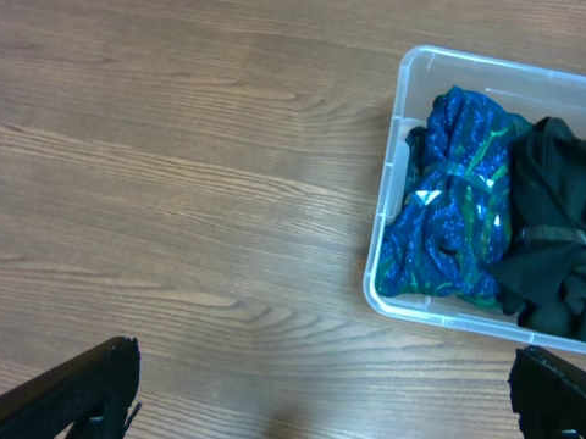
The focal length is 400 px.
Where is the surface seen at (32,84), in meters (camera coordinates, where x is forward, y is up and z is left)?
(0.576, 0.185, 0.356)

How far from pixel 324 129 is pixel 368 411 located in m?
0.357

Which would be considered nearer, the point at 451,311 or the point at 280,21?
the point at 451,311

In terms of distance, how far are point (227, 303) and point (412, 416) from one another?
0.255 metres

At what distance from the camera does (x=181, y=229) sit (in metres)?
0.515

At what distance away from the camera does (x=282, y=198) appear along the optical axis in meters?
0.515

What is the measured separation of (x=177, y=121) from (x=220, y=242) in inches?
7.00

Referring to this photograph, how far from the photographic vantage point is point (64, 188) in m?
0.539

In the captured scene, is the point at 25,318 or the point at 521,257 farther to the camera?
the point at 25,318

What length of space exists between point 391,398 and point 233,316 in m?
0.210

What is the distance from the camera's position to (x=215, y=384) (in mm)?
471

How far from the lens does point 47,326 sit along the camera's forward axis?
1.642 feet

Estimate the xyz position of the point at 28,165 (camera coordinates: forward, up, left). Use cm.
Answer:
(54.9, 7.1, 34.4)

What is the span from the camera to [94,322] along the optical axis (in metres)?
0.497

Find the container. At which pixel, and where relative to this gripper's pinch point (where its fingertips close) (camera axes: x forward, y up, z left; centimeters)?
(523, 79), offset (30.6, 18.4, -23.8)

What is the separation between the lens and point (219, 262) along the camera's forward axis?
19.79 inches

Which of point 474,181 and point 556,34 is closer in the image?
point 474,181

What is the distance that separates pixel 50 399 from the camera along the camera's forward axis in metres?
0.071
